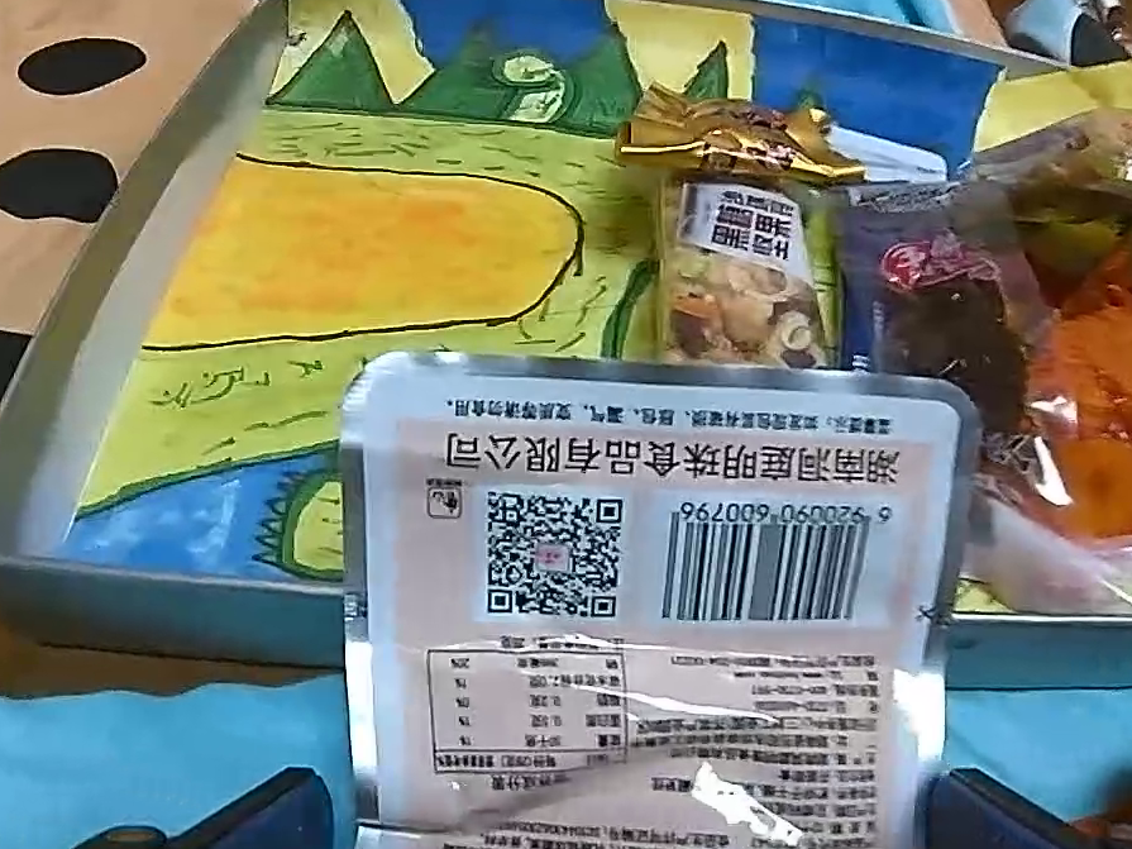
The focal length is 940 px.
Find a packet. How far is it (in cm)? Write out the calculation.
Position in the image: (643, 629)
Edges: (348, 690), (943, 717)
Size in the image = sqrt((943 - 348)**2 + (717 - 690)**2) = 596 px
Real size ~ 9.2 cm
Distance = focal length * real size / size in the image = 940 * 9.2 / 596 = 14.5 cm
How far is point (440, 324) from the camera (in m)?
0.233
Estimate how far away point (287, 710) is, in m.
0.164
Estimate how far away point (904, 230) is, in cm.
24.0
